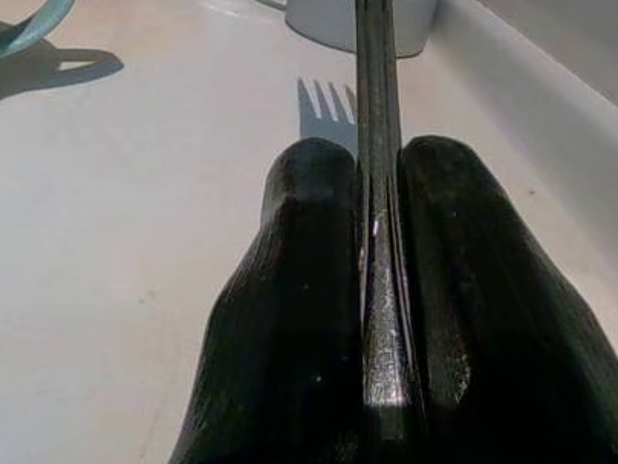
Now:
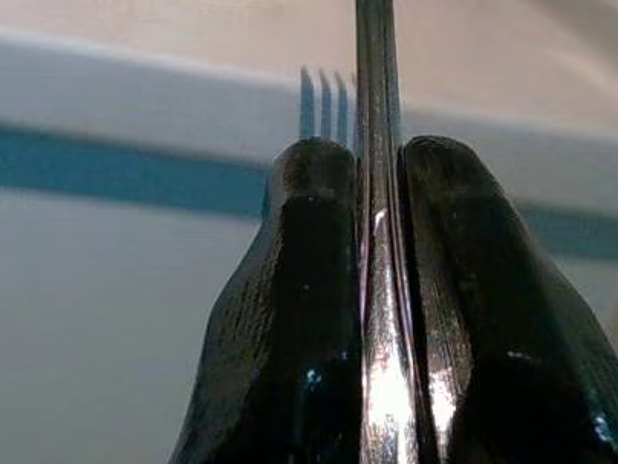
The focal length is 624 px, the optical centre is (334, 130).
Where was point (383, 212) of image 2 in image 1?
moved
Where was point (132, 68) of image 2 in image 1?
out of view
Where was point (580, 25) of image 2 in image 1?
[577, 191]
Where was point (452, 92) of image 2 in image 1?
out of view
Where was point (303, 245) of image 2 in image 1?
on the gripper
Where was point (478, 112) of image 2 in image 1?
out of view
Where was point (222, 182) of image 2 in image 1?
out of view
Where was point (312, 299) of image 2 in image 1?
on the gripper
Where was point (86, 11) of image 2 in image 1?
out of view
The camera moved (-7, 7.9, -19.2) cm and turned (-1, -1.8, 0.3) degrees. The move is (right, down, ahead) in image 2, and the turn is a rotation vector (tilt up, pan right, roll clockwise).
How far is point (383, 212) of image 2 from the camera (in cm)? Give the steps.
In image 1: it moved, so can't triangulate
Depth by eye ≈ 9.2 cm
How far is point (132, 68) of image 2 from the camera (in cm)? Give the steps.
In image 1: out of view, so can't triangulate
Depth by eye ≈ 22.3 cm
